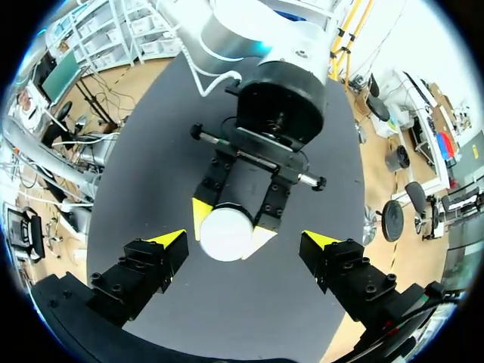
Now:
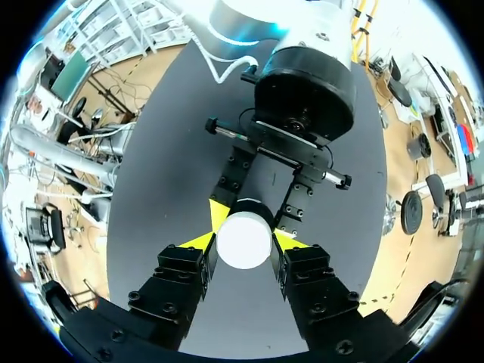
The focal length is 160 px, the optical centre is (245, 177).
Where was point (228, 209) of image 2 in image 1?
[210, 207]
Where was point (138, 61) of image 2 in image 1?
[125, 71]
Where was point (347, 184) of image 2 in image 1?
[322, 185]
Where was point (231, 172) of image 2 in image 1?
[213, 173]
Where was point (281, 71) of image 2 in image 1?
[261, 80]
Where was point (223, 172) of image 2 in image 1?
[205, 174]
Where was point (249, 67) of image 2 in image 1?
[233, 81]
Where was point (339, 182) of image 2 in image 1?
[315, 184]
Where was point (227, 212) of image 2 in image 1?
[209, 210]
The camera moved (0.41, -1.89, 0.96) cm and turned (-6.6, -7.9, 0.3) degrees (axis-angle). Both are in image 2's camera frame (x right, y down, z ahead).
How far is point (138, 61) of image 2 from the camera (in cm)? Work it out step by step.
Same point in image 1: (125, 71)
Lens distortion: too large to triangulate
Estimated depth: about 152.0 cm
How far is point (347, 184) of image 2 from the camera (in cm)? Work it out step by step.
Same point in image 1: (322, 185)
Lens distortion: too large to triangulate
Estimated depth: about 13.1 cm
